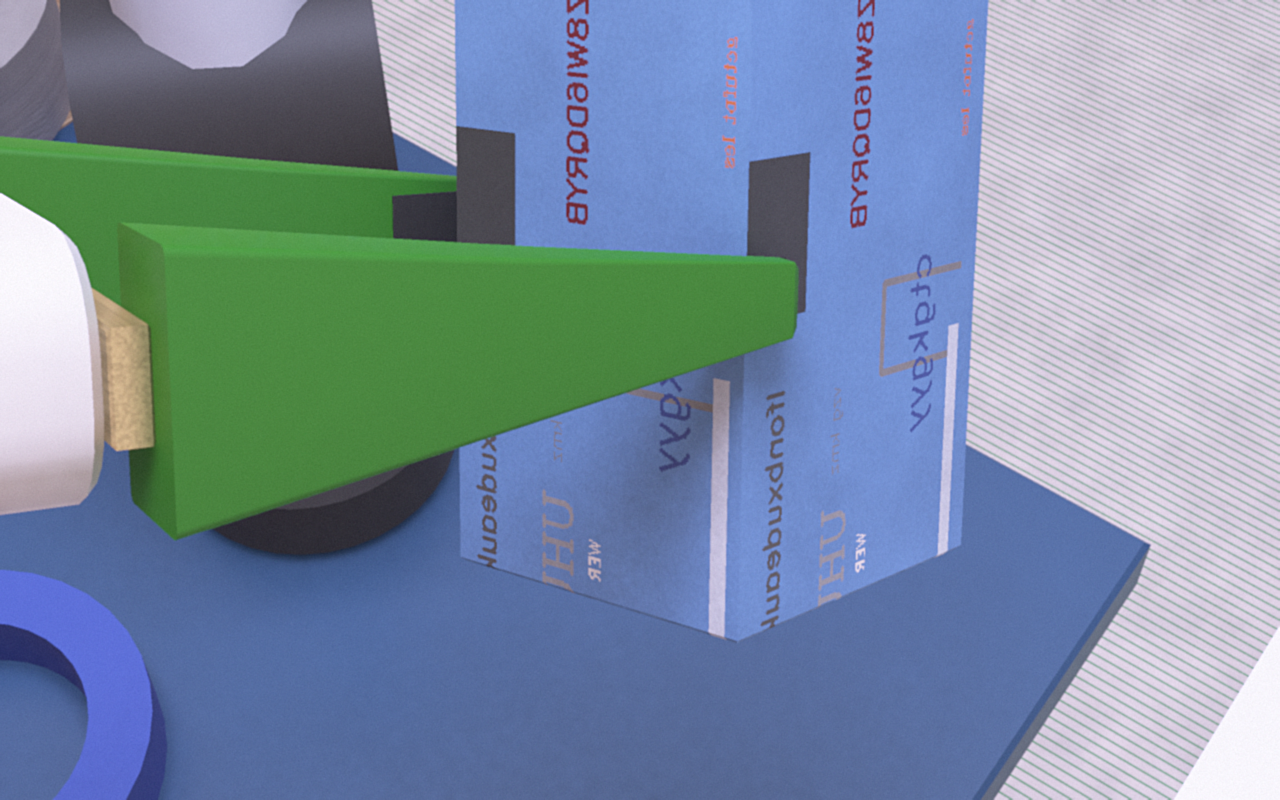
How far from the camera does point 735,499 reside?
1.147 ft

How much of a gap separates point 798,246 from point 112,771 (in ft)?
1.147

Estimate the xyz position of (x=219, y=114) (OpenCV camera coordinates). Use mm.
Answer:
(-110, -74, 547)

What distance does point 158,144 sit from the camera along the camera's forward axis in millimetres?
547

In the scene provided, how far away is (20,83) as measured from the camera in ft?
2.509

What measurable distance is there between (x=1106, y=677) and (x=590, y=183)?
142.7 cm

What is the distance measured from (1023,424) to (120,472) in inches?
49.51

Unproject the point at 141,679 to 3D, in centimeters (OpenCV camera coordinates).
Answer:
(-15.1, 8.4, 63.4)

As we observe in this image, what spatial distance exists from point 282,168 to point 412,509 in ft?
1.023

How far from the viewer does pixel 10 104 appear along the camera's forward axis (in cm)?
76.5

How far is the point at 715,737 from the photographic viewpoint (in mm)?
648

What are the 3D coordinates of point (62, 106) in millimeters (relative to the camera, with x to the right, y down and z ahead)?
(-219, -111, 797)

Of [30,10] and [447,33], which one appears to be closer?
[30,10]

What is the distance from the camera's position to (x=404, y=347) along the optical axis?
0.293 meters

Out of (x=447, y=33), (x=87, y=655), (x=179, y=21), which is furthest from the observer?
(x=447, y=33)

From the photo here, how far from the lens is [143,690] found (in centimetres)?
63.2

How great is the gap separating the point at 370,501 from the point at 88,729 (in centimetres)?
11.2

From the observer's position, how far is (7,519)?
0.697 metres

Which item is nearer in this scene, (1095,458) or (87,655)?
(87,655)

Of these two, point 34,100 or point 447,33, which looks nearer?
point 34,100

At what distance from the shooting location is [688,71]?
340 mm

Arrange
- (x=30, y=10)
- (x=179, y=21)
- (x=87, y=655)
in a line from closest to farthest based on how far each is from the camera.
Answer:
(x=179, y=21) < (x=87, y=655) < (x=30, y=10)
